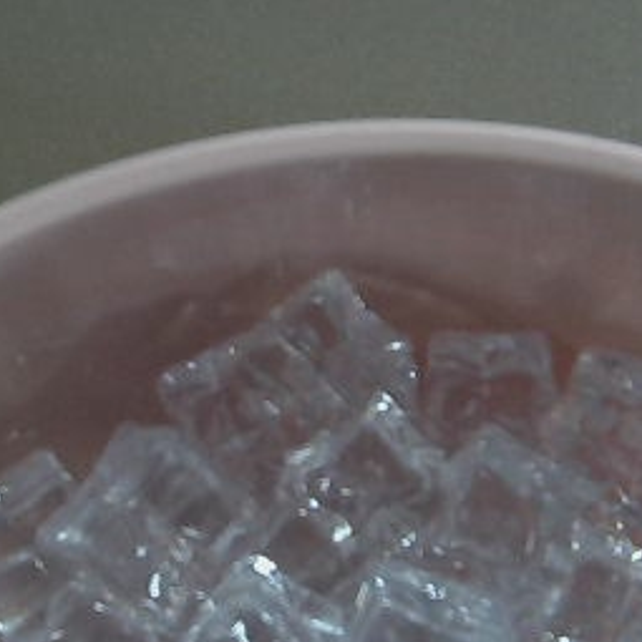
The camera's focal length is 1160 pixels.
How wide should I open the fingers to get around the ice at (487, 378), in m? approximately 0.014 m
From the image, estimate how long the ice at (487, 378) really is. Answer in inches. approximately 0.8 in
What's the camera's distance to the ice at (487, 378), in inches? approximately 7.0 in
